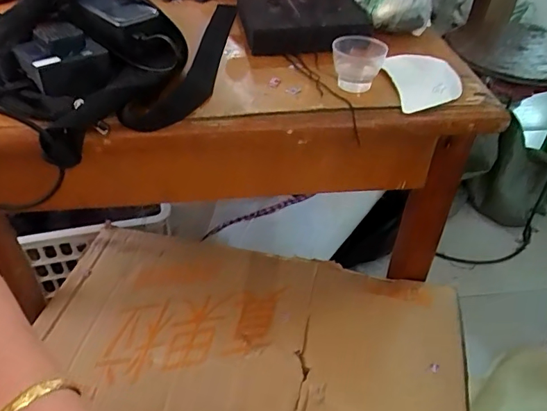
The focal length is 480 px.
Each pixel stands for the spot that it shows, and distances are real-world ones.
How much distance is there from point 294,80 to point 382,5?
6.93 inches

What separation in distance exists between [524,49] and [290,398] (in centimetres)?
87.8

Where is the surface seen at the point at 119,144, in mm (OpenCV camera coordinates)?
(-149, -59, 462)

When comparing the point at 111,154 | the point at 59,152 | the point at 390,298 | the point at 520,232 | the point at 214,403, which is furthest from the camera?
the point at 520,232

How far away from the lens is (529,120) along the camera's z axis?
163.0cm

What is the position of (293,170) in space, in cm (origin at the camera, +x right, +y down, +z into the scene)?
(2.2, -3.7, 50.9)

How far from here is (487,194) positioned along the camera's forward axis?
3.858 feet

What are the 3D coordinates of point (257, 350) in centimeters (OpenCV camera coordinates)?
(-2.0, 17.7, 58.5)

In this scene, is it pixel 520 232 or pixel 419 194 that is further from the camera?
pixel 520 232

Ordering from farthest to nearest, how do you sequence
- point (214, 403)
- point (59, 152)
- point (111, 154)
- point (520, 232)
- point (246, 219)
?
point (520, 232) → point (246, 219) → point (214, 403) → point (111, 154) → point (59, 152)

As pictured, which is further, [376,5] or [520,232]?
[520,232]

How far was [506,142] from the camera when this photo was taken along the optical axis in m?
1.192

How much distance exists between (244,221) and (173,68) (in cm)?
55.1

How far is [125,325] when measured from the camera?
614 millimetres

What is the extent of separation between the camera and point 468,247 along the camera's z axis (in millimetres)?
1121

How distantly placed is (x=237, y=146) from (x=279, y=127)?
0.149ft

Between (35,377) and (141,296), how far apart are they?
354 millimetres

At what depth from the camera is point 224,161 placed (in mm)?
494

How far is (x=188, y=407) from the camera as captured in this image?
1.805ft

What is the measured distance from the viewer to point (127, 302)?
63.2cm

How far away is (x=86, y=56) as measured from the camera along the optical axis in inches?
19.50

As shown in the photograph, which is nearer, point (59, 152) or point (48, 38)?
point (59, 152)

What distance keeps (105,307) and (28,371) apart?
1.149 feet
